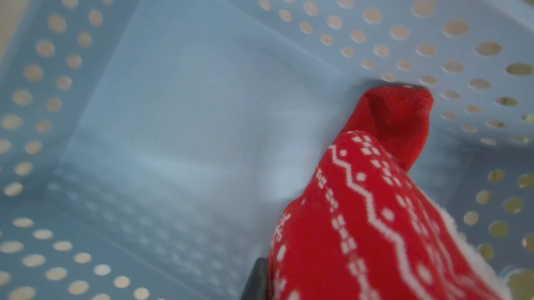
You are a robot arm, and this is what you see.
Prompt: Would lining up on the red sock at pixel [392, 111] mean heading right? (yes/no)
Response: Yes.

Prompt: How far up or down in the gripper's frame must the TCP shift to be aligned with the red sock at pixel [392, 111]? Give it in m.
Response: 0.053 m up.

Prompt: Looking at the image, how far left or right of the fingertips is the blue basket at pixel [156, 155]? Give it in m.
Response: 0.085 m left.

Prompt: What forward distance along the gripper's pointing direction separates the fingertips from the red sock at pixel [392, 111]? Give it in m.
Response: About 0.056 m.

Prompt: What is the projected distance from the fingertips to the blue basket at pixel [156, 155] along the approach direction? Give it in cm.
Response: About 6.8 cm.

